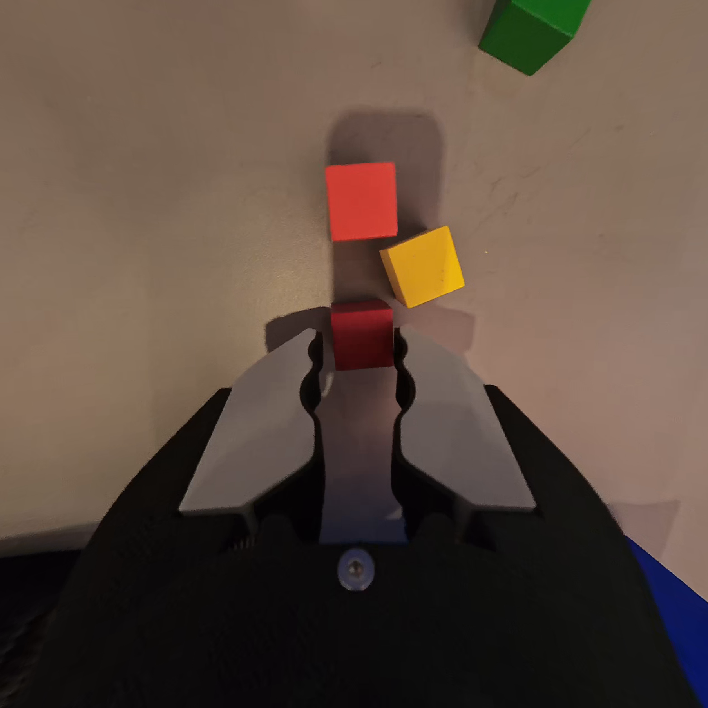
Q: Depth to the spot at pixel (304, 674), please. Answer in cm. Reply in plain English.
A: Close to 4.1 centimeters.
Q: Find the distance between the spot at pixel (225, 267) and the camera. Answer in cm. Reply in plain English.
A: 14.3 centimeters or so.
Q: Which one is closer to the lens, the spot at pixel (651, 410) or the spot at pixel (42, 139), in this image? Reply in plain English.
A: The spot at pixel (42, 139) is nearer the lens.
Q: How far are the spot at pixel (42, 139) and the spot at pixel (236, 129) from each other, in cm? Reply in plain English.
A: My estimate is 7.3 centimeters.
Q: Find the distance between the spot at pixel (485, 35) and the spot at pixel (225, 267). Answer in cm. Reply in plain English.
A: Roughly 13.8 centimeters.
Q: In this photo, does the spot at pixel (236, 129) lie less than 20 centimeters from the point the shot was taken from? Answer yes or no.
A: yes
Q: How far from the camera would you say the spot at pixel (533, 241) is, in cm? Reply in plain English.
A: Somewhere near 14.7 centimeters.
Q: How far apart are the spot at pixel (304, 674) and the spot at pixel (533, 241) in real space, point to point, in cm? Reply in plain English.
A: Somewhere around 16.9 centimeters.
